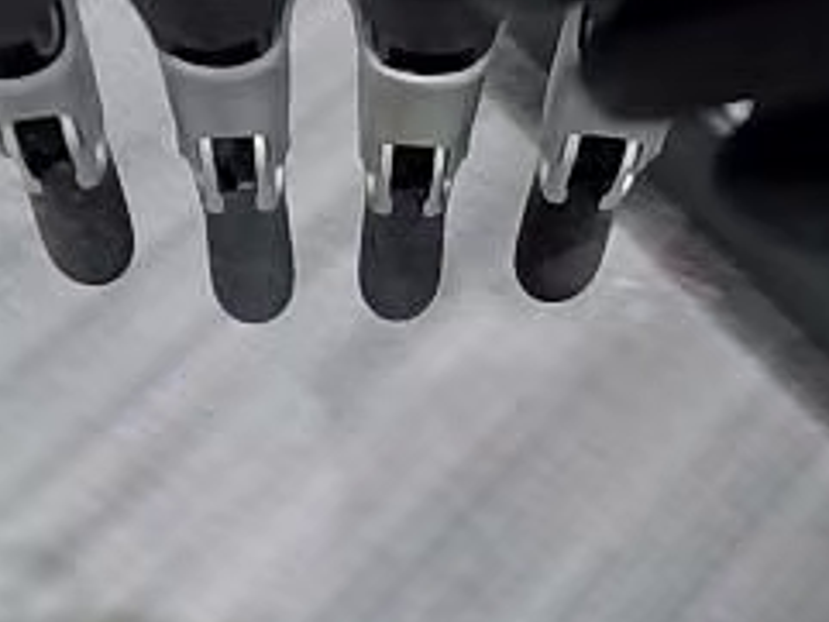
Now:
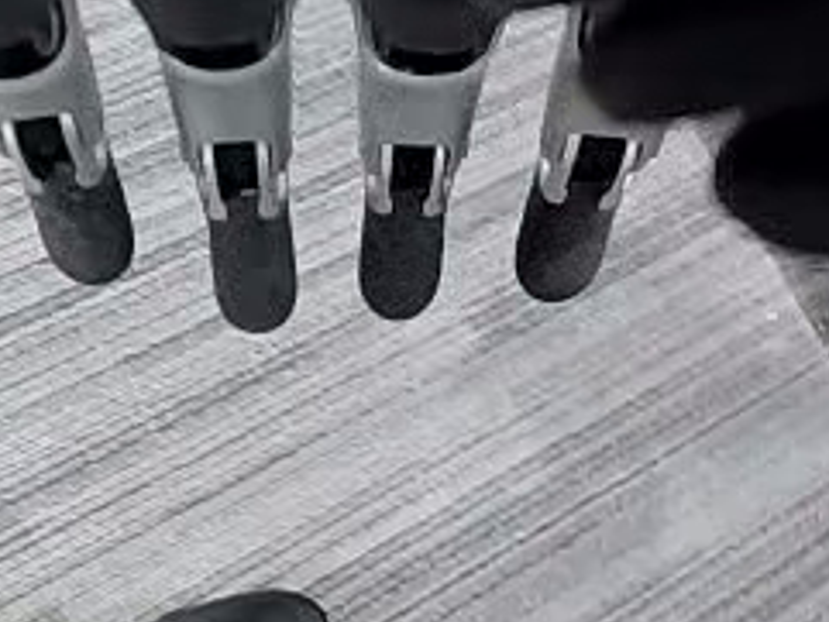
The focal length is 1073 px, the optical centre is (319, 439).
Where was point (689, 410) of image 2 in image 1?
[565, 412]
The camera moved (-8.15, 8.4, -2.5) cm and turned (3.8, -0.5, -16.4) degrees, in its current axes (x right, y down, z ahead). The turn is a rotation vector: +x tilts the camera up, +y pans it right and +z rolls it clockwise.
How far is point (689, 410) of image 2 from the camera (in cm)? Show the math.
Same point in image 1: (565, 412)
Lens distortion: small
Corrected for the turn = (565, 412) rotated by (-3.8, 0.5, 16.4) degrees = (563, 555)
Shift in y = 555 − 410 = 145 px
Pixels from centre = 555 − 439 = 116 px
Depth = (focal length × move down − pixels from centre × move ahead) ÷ shift = (1073 × 8.4 − 116 × (-2.5)) ÷ 145 = (9013.2 − (-290)) ÷ 145 = 9303.2 ÷ 145 = 64.2 cm
